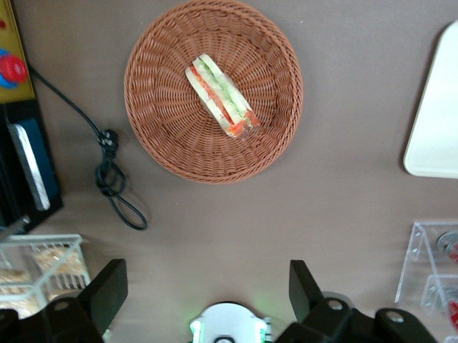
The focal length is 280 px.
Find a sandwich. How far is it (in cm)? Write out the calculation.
Location: (222, 96)
Edges: (207, 108), (234, 87)
Apparent size = √((234 - 207)² + (108 - 87)²) = 34 px
Actual size ≈ 5.1 cm
Depth = focal length × actual size / apparent size = 280 × 5.1 / 34 = 42.0 cm
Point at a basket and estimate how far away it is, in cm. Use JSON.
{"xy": [179, 147], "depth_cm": 52.3}
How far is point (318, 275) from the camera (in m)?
0.640
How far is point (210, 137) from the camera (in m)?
0.517
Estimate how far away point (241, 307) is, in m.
0.660
